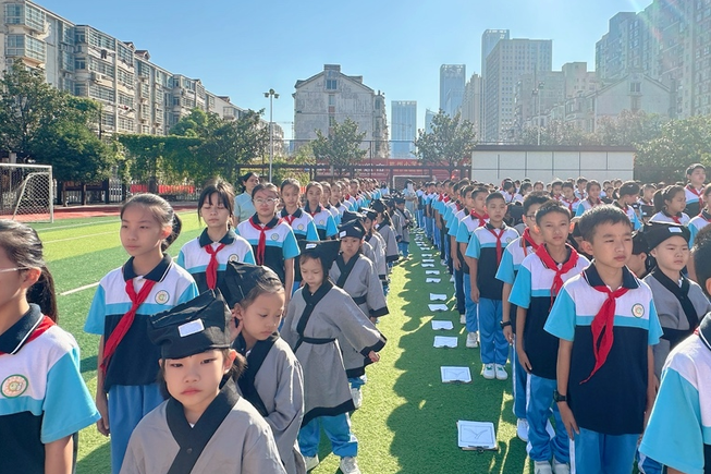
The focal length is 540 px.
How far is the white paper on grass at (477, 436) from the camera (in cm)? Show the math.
Opposite edges: (457, 435), (496, 435)
Real size ≈ 32.4 cm
Size in pixels = 496 − 457 = 39 px
Distance from the camera = focal length × real size / size in pixels = 540 × 32.4 / 39 = 448.6 cm
